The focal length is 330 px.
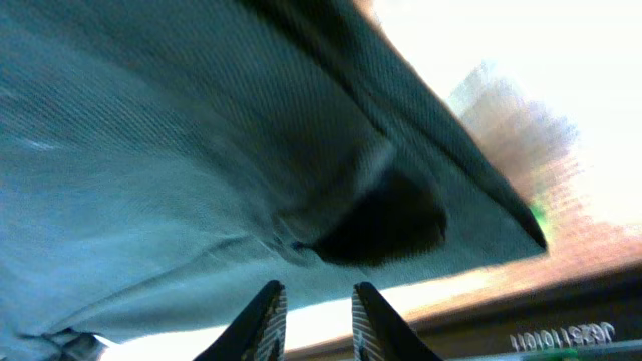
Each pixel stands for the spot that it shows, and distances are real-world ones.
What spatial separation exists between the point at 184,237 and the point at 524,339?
159 millimetres

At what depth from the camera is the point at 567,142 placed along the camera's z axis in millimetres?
83

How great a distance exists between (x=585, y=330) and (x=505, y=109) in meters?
0.12

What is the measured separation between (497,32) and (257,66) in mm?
48

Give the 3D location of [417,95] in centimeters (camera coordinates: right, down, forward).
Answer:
(2.2, -1.9, 7.3)

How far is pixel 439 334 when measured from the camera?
0.599ft

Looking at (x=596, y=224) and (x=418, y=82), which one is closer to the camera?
(x=418, y=82)

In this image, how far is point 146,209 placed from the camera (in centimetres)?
13.0

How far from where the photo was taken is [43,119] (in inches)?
3.68

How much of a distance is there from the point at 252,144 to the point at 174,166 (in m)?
0.03

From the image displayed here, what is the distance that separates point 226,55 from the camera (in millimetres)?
69

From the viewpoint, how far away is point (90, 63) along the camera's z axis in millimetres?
76

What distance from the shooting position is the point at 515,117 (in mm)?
77

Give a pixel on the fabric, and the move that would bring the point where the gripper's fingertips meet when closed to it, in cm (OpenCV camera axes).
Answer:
(201, 150), offset (-3.4, -4.3, 0.1)

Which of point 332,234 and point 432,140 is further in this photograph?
point 332,234

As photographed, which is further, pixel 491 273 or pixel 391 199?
pixel 491 273

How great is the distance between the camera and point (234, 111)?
81 millimetres

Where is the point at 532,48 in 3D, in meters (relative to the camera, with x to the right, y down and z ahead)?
(0.042, -0.026, 0.063)
